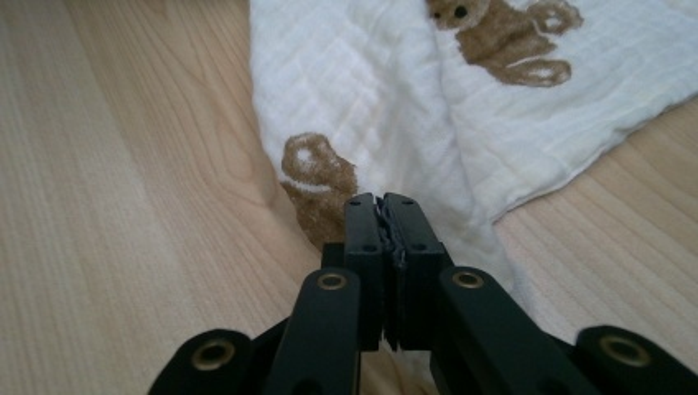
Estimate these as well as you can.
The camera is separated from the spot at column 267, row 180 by 13 cm.
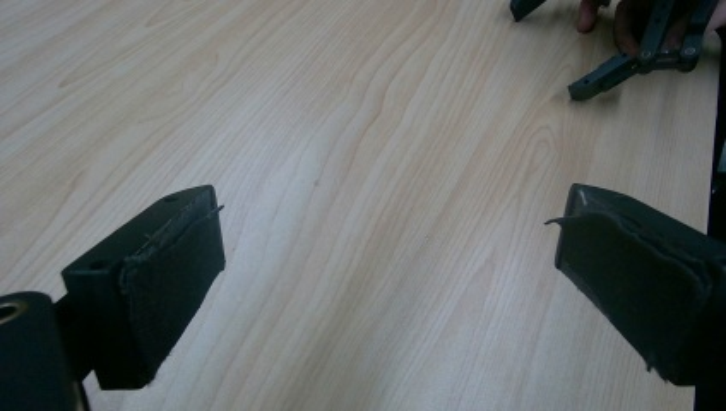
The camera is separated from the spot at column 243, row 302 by 19 cm.
